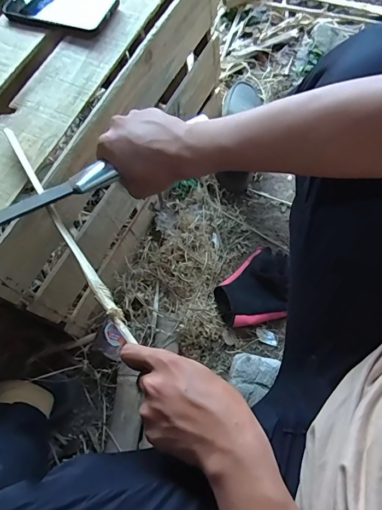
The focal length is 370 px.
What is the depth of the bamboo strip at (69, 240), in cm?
40.2
